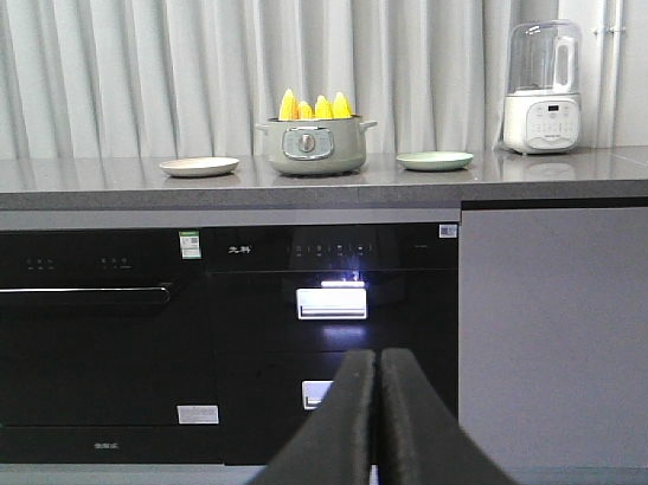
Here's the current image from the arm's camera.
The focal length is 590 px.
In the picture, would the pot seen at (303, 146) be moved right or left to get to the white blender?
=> right
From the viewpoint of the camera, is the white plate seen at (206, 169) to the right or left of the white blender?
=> left
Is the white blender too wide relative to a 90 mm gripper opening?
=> Yes.
